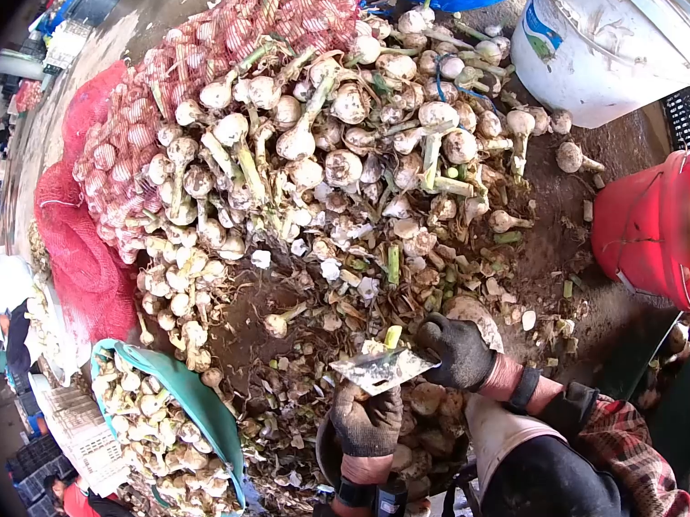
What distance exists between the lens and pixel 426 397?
36.2cm

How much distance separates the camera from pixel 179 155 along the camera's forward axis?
0.337 meters

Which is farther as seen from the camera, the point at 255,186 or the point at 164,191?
the point at 164,191

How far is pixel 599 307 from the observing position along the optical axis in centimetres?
38.7

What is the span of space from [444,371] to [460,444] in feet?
0.769

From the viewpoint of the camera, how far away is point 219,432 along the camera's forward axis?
453mm

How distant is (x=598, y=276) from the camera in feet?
1.252

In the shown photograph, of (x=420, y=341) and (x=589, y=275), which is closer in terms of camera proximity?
(x=420, y=341)

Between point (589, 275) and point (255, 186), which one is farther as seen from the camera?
point (589, 275)

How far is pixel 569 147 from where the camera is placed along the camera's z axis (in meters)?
0.344

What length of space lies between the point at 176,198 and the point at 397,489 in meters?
0.475

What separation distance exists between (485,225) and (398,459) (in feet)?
1.349

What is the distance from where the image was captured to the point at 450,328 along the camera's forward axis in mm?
290

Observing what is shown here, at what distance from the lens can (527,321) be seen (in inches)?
16.53

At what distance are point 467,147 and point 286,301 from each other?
1.333 feet

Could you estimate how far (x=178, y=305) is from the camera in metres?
0.490

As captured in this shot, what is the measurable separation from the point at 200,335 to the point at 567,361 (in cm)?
78.1

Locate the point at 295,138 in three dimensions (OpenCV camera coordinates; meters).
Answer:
(-0.066, -0.156, 0.338)

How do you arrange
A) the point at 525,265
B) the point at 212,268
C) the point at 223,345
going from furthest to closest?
the point at 223,345, the point at 212,268, the point at 525,265

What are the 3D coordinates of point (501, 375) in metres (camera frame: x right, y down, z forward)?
(0.184, 0.140, 0.275)

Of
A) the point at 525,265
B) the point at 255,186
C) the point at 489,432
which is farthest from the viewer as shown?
the point at 525,265

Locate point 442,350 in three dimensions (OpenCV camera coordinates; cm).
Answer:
(10.4, 10.0, 28.0)

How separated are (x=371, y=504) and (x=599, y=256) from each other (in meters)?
0.565
